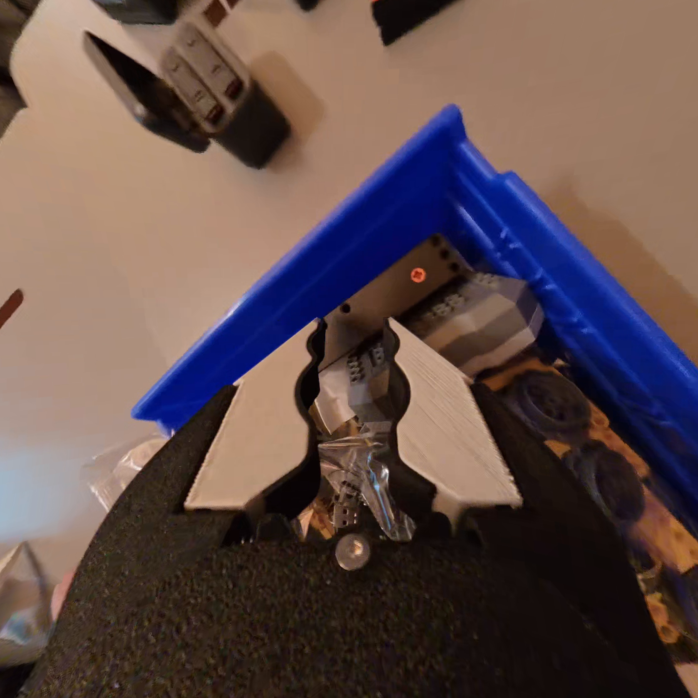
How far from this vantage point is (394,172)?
12.5 centimetres

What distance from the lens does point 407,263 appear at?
0.15m

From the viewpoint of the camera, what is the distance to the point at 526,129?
0.640 ft

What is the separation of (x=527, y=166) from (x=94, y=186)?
1.302 feet

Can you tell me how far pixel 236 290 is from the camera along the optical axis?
272mm

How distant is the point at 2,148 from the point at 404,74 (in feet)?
1.63

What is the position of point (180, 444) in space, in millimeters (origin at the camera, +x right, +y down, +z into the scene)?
(-41, 23, 76)

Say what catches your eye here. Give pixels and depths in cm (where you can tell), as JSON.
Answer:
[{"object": "dark bar", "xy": [406, 280], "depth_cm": 15.3}, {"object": "crinkled clear bag", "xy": [358, 476]}, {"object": "grey studded block", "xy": [482, 324], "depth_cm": 12.7}, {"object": "dark charger case", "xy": [222, 104], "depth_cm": 20.6}, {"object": "blue bin", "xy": [566, 288], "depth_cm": 12.2}]

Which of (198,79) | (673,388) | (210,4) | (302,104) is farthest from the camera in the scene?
(210,4)

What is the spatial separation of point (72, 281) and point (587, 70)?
1.616ft

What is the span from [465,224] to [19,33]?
2353 mm

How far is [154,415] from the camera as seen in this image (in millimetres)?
179

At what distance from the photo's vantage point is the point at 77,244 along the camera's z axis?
0.35 metres

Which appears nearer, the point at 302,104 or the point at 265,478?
the point at 265,478

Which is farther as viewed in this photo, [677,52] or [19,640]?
[19,640]

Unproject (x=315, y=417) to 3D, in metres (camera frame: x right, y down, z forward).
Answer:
(-0.018, 0.037, 0.170)

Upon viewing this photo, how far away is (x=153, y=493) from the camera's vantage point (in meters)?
0.07

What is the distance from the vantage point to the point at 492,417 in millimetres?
83
